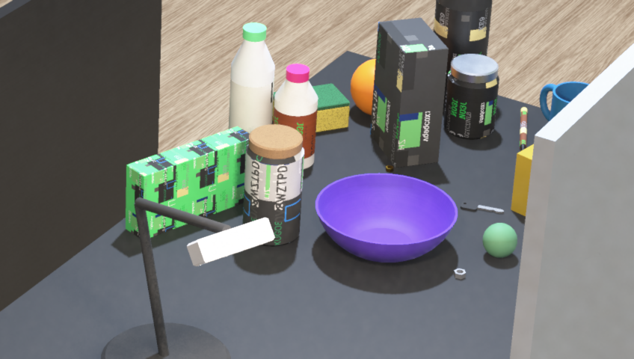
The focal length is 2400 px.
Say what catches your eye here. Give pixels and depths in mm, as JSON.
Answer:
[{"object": "pen", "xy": [523, 128], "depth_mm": 3234}, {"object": "ball", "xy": [499, 240], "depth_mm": 2924}]

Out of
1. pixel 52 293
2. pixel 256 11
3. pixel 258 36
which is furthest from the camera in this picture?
pixel 256 11

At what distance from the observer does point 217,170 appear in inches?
117.19

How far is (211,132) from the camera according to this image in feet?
15.576

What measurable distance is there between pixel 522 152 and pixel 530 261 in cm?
84.1

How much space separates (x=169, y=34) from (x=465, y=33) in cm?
196.6

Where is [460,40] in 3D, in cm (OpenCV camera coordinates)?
(19.3, -18.8, 323.6)

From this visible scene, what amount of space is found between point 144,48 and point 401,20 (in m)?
0.570

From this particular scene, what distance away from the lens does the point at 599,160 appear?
2.250m

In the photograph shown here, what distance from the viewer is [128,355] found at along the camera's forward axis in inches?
105.68

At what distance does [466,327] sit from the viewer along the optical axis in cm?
280.8

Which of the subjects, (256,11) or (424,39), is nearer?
(424,39)

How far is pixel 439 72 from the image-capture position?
10.130ft

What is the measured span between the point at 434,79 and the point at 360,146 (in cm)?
15.7

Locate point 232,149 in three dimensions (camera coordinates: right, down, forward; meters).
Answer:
(-0.105, -0.037, 2.980)

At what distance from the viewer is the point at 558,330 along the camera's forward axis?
2.287m

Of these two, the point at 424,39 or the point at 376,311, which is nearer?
the point at 376,311

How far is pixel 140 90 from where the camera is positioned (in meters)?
3.599
